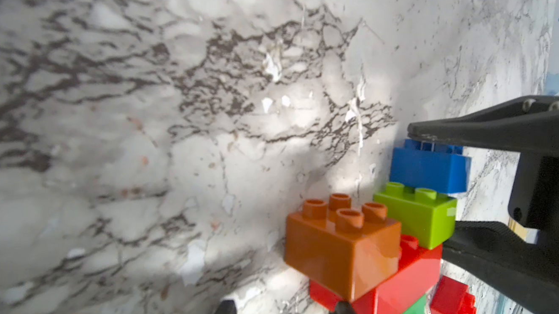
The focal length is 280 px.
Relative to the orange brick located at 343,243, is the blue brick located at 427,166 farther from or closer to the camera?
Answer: Farther
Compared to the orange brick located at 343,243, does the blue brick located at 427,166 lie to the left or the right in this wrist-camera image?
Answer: Right
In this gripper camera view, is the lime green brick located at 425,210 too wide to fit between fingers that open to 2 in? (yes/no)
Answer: No
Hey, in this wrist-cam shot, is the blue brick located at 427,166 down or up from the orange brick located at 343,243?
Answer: Up
